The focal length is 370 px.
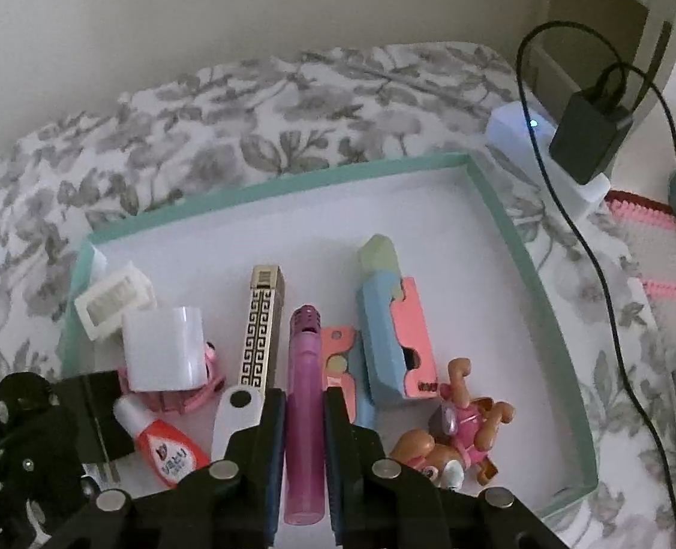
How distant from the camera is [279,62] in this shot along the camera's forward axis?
1.261 feet

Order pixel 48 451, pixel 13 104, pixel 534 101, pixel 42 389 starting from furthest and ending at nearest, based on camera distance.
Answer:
pixel 13 104 > pixel 534 101 > pixel 42 389 > pixel 48 451

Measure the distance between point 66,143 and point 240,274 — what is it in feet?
1.14

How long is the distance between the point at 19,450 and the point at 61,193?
0.32 m

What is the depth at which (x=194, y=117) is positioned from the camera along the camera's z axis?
33.8 centimetres

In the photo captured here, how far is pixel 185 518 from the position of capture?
0.06 metres

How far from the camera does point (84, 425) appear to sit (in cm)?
15.2

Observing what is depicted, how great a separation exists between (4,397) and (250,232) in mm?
188

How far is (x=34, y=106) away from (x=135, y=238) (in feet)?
1.38

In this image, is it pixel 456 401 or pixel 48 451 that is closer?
pixel 48 451

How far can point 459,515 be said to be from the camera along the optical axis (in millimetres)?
67

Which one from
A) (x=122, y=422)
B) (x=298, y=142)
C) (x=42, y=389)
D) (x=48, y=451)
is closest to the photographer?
(x=48, y=451)

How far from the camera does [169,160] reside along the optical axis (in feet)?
1.00

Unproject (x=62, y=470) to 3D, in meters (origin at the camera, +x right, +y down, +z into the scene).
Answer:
(-0.104, 0.074, 0.096)

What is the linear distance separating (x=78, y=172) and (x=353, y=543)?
0.42 metres

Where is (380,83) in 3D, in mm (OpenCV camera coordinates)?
(48, -199, 348)

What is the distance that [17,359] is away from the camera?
0.21m

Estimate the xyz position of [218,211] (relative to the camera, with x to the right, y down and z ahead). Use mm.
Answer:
(-83, -45, 248)

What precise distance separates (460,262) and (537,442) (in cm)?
12.3

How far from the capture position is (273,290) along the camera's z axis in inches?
8.15

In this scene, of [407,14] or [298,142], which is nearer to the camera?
[298,142]

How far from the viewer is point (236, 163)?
0.29m

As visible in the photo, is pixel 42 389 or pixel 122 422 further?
pixel 122 422
